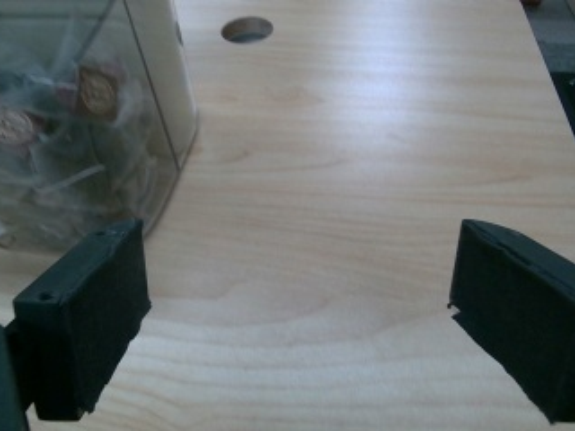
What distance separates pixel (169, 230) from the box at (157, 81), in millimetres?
85 millimetres
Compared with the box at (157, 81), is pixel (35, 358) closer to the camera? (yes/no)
yes
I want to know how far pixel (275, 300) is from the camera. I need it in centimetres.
20.5 centimetres
